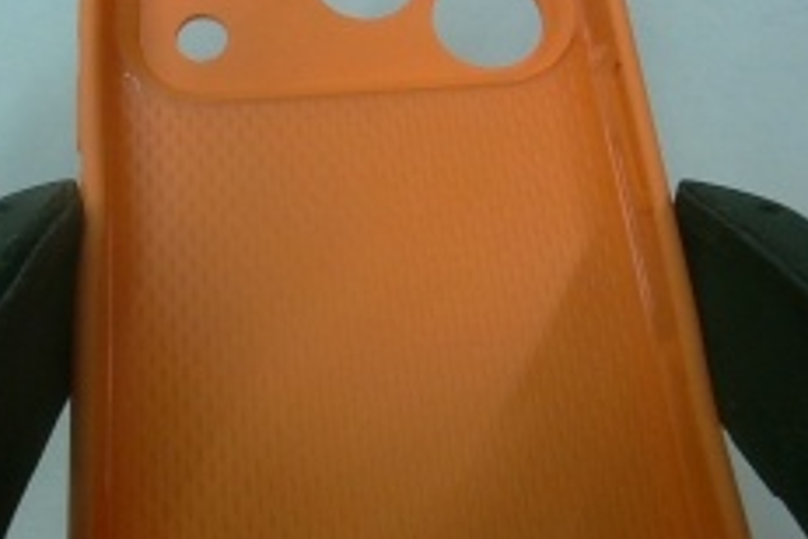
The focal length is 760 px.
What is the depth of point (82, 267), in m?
0.086
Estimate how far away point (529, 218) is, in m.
0.091
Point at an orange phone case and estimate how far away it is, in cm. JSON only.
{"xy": [397, 414], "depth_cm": 8.4}
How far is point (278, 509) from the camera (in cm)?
8.0
